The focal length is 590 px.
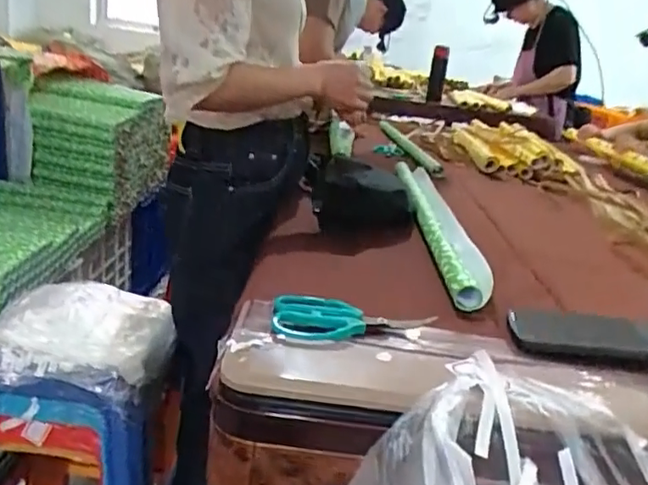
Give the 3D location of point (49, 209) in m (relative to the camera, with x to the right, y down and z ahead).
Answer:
(-0.788, -0.096, 1.707)

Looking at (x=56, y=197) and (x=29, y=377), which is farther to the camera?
(x=56, y=197)

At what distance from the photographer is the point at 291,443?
46.3cm

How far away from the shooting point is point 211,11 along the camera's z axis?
0.806m

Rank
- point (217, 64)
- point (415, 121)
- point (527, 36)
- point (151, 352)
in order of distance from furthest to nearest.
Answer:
point (527, 36) → point (415, 121) → point (151, 352) → point (217, 64)

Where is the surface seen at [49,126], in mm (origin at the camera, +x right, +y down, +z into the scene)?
(-796, -336, 1724)

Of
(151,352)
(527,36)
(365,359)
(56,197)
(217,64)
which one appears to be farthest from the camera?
(527,36)

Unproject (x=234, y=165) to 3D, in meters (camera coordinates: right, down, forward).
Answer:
(-0.145, -0.125, 0.965)

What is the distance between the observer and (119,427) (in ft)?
2.897

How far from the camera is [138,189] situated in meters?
1.936

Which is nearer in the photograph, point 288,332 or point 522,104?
point 288,332

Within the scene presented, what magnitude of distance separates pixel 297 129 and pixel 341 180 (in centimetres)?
16.5

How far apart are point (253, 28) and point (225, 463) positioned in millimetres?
746

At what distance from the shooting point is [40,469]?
117.6cm

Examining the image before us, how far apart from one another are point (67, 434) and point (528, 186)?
1.031m

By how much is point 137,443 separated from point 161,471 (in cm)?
16.0

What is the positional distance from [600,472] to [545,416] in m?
0.053

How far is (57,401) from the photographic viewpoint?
0.855 meters

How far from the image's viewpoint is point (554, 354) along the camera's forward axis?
0.551 metres

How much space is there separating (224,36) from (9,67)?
1.333 metres

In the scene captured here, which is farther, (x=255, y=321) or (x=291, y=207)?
(x=291, y=207)

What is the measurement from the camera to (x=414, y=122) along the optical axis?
193.4cm

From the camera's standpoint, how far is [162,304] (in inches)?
41.89
